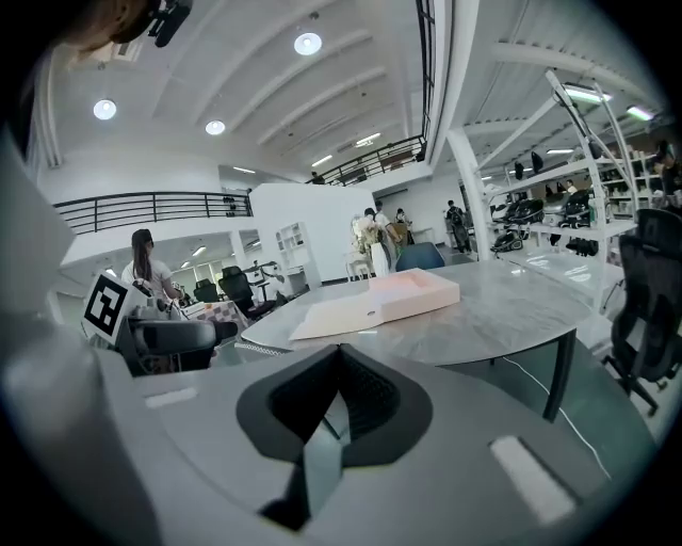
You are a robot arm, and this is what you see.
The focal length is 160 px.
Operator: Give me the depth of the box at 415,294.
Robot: ~42 centimetres.
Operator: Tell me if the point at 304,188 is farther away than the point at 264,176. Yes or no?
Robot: No.
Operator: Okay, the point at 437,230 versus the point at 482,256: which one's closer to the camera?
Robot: The point at 482,256.
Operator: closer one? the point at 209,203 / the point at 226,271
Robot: The point at 226,271.
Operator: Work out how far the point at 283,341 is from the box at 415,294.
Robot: ~43 centimetres.
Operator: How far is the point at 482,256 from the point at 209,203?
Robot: ~686 centimetres.
